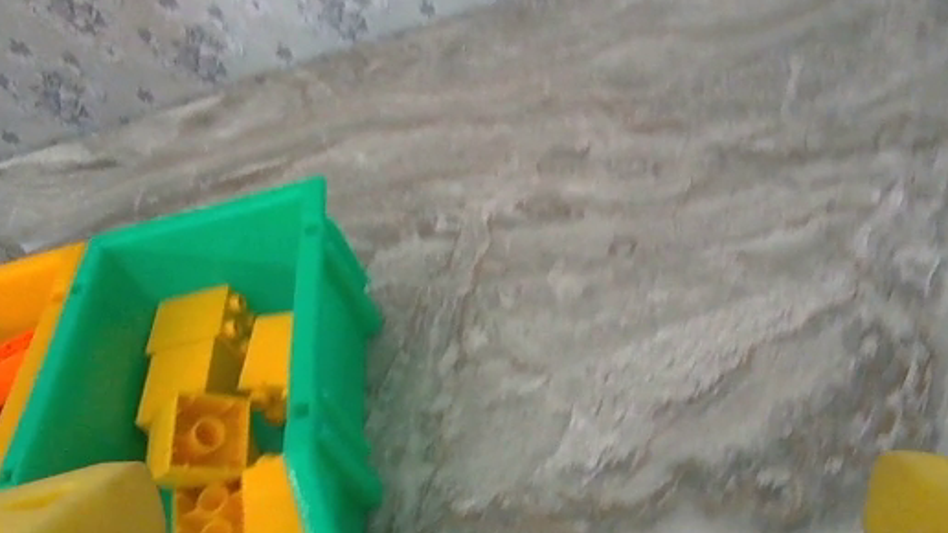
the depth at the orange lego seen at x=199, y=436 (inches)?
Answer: 11.4in
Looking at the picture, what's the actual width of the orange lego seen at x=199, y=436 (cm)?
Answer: 4.0cm
